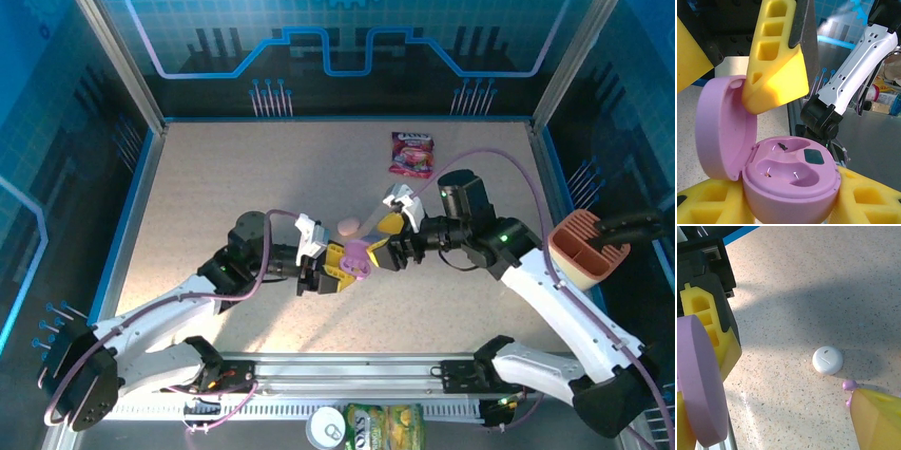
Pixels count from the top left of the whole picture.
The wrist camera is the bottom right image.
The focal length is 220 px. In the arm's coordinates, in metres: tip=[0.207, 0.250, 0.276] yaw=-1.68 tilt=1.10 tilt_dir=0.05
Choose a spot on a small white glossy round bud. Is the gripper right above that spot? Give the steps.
Small white glossy round bud: at (827, 359)
Going straight down, the gripper lands at: (833, 448)
Gap right in the image ≈ 0.013 m (as if seen from straight overhead; perspective puts the point's pixel left of the landing spot)
Gap up in the image ≈ 0.124 m
Image right, in the arm's axes = (cos(yaw), sin(yaw)) = (cos(-1.68), sin(-1.68)) = (-0.109, -0.994)
Image up, in the arm's axes = (-sin(yaw), cos(yaw)) = (0.994, -0.109)
Move = gap right * image right + gap up * image up = 0.013 * (-0.109, -0.994) + 0.124 * (0.994, -0.109) = (0.122, -0.026) m
New position = tip + move = (0.207, 0.250) + (0.122, -0.026) = (0.329, 0.224) m
Distance to move = sqrt(0.122^2 + (-0.026)^2) = 0.125 m
Lined up (within 0.02 m)? 0.125 >= 0.02, so no
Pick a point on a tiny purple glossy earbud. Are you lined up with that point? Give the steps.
Tiny purple glossy earbud: at (849, 385)
Going straight down, the gripper lands at: (833, 448)
Gap right in the image ≈ 0.038 m
Gap up in the image ≈ 0.082 m
Image right, in the arm's axes = (cos(yaw), sin(yaw)) = (cos(-1.68), sin(-1.68)) = (-0.109, -0.994)
Image up, in the arm's axes = (-sin(yaw), cos(yaw)) = (0.994, -0.109)
Move = gap right * image right + gap up * image up = 0.038 * (-0.109, -0.994) + 0.082 * (0.994, -0.109) = (0.077, -0.047) m
New position = tip + move = (0.207, 0.250) + (0.077, -0.047) = (0.284, 0.203) m
Distance to move = sqrt(0.077^2 + (-0.047)^2) = 0.090 m
Lined up (within 0.02 m)? 0.090 >= 0.02, so no
